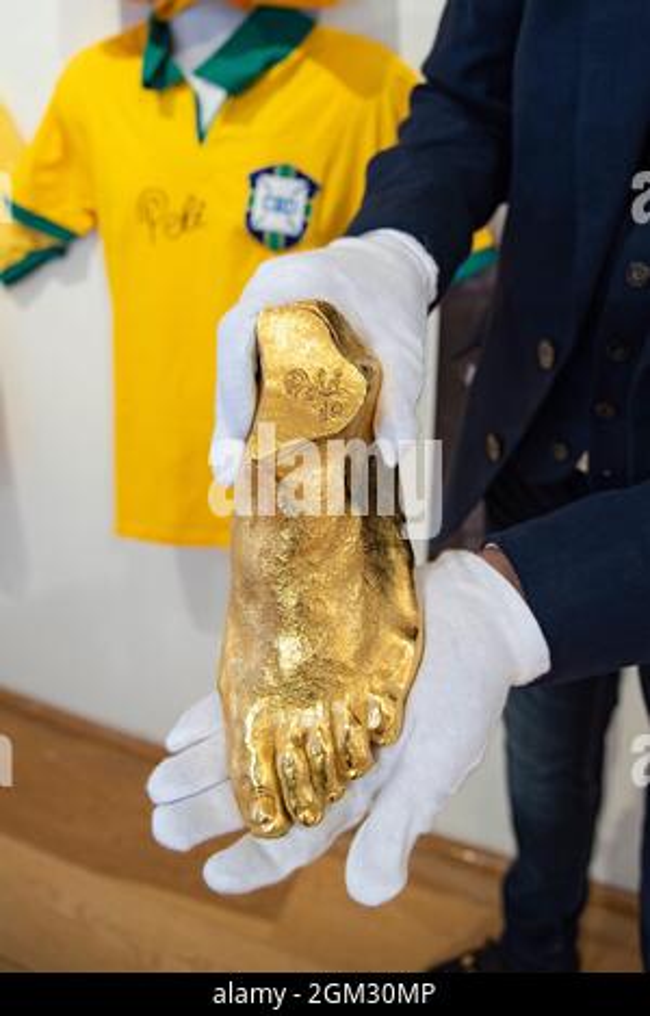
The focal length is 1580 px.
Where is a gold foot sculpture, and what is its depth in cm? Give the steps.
Position in the image: (315, 594)
Endpoints: (306, 824), (323, 304)
Span in pixels = sqrt((323 - 306)**2 + (824 - 304)**2) = 520 px
True span ~ 26.1 cm
Depth = focal length * true span / span in pixels = 1580 * 26.1 / 520 = 79.3 cm
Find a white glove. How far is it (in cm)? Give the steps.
Position in the image: (401, 772)
Endpoints: (206, 867), (536, 629)
Span in pixels = sqrt((536 - 206)**2 + (867 - 629)**2) = 407 px
True span ~ 20.7 cm
Depth = focal length * true span / span in pixels = 1580 * 20.7 / 407 = 80.4 cm
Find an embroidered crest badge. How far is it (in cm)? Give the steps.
Position in the image: (280, 206)
Endpoints: (274, 250), (287, 165)
Span in pixels = sqrt((287 - 274)**2 + (250 - 165)**2) = 86 px
True span ~ 7.0 cm
Depth = focal length * true span / span in pixels = 1580 * 7.0 / 86 = 128.6 cm
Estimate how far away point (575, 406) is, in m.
1.022
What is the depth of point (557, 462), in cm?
104.4
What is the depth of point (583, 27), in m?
0.918
